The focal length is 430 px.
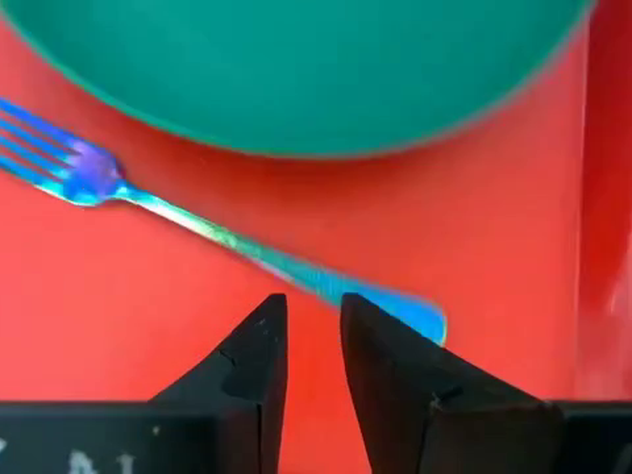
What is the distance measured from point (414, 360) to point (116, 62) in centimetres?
15.3

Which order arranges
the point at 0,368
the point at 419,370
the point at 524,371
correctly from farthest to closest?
the point at 524,371, the point at 0,368, the point at 419,370

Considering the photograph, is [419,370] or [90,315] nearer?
[419,370]

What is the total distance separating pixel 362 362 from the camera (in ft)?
0.293

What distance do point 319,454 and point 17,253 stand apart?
0.144 m

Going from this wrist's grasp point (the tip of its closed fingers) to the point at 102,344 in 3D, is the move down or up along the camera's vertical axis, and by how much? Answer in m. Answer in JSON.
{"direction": "down", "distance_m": 0.022}

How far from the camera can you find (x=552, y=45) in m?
0.160

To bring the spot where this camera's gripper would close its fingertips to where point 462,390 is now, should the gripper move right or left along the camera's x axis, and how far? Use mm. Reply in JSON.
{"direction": "right", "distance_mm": 20}

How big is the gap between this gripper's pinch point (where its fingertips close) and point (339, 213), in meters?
0.080

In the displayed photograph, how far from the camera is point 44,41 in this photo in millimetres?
136

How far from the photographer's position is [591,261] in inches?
7.37

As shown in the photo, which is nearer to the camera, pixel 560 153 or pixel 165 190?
pixel 165 190

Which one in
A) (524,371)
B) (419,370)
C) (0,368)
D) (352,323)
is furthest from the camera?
(524,371)

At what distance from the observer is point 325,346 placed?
0.173 m

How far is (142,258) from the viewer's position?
16.8cm

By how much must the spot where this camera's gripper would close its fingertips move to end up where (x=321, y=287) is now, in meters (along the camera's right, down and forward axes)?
(0.002, 0.001, 0.067)

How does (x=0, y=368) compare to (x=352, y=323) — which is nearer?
(x=352, y=323)

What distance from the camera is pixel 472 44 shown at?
18.2 cm

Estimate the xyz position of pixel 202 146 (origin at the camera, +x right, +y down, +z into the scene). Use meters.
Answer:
(-0.049, -0.039, 0.180)

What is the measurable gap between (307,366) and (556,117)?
16.0cm

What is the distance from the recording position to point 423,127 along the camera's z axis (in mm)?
162

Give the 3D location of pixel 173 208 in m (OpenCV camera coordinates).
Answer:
(-0.058, -0.012, 0.170)

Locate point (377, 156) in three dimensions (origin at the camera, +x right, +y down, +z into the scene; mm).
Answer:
(26, -35, 189)

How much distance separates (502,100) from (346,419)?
0.433 feet

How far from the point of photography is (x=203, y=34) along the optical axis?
184 millimetres

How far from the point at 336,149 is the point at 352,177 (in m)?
0.038

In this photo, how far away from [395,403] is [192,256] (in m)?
0.120
